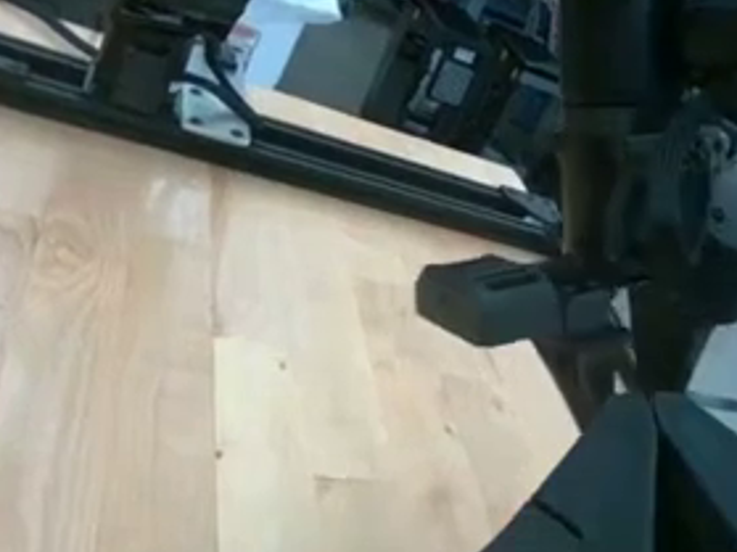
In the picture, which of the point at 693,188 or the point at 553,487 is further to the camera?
the point at 693,188

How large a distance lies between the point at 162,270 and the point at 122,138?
0.156m

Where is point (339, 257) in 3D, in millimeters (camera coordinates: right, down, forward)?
(-18, -13, 627)

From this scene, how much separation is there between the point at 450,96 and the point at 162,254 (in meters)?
2.548

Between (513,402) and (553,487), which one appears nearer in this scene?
(553,487)

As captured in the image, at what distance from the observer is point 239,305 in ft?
1.756

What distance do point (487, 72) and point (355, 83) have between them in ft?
1.874

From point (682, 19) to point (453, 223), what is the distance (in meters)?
0.443

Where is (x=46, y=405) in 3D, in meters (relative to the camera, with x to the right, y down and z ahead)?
(-0.139, 0.058, 0.420)

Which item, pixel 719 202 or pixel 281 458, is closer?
pixel 719 202

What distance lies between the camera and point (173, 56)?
64.1 cm

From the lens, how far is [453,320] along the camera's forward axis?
1.041ft

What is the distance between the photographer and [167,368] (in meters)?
0.468

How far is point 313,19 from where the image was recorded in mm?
2424

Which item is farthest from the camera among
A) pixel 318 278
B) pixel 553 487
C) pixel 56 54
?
pixel 56 54

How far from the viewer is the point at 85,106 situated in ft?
2.095

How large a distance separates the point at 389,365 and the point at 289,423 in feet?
0.309

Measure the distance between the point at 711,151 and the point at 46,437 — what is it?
304 millimetres

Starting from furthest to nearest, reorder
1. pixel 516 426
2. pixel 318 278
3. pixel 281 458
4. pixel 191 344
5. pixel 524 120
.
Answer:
1. pixel 524 120
2. pixel 318 278
3. pixel 516 426
4. pixel 191 344
5. pixel 281 458

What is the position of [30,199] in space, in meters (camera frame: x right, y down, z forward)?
(-0.191, -0.045, 0.551)

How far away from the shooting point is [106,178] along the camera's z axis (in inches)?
23.69

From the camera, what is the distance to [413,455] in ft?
1.562

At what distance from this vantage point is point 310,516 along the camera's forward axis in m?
0.415
